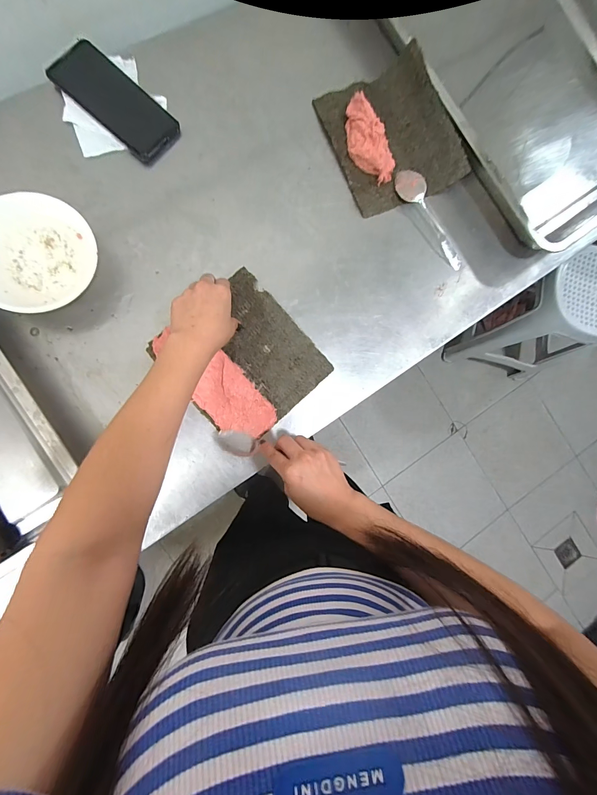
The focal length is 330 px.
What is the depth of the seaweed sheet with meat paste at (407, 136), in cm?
50.7
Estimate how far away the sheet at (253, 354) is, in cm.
46.7
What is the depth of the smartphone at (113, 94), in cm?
46.0
